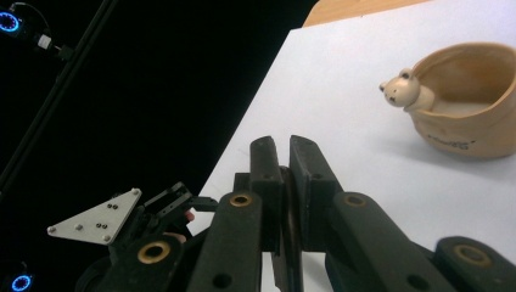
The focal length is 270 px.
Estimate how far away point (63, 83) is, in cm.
90.2
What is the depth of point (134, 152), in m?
1.084
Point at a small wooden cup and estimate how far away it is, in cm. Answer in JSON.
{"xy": [466, 124], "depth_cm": 19.4}
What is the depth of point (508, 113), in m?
0.185
